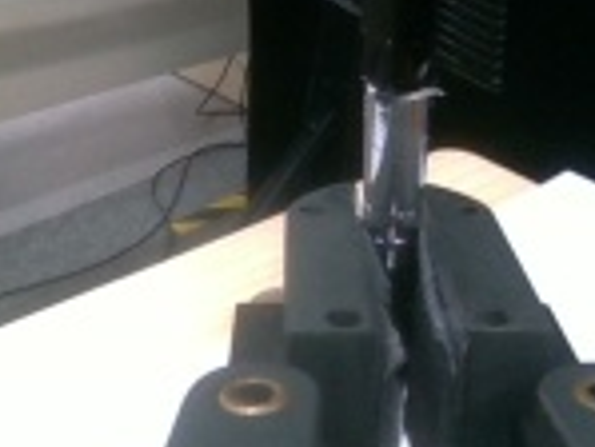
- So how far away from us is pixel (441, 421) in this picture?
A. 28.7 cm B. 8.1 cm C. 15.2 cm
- B.
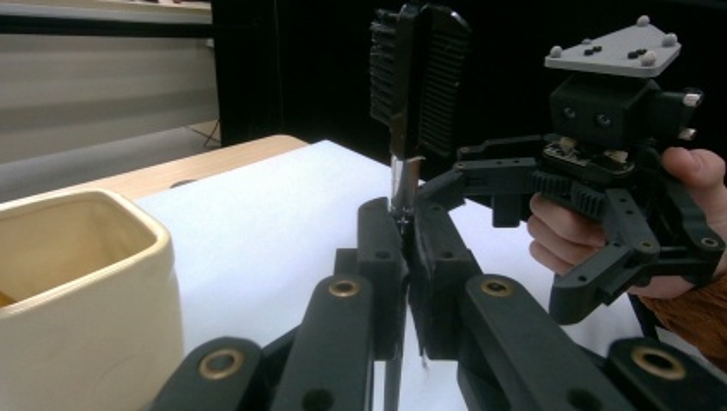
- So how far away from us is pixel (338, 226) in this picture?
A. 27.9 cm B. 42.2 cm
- B.
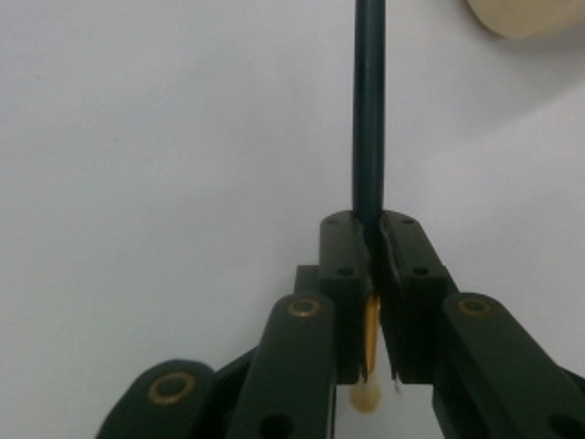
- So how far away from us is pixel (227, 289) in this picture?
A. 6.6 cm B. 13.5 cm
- B.
